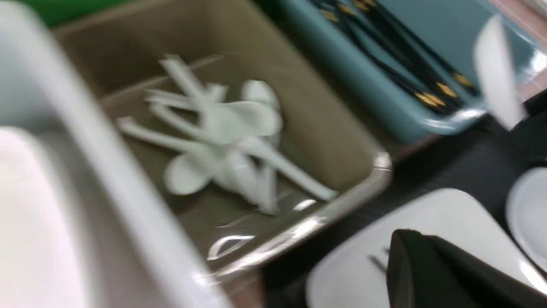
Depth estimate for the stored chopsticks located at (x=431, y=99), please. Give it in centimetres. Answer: 51.0cm from the camera.
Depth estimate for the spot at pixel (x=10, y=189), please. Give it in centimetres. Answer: 31.8cm from the camera.
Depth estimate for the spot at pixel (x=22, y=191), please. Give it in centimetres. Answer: 31.5cm from the camera.
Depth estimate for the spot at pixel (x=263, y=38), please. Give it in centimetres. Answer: 40.8cm from the camera.
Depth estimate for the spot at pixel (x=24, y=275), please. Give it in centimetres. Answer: 29.4cm from the camera.
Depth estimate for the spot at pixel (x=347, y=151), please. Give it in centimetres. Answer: 38.1cm from the camera.
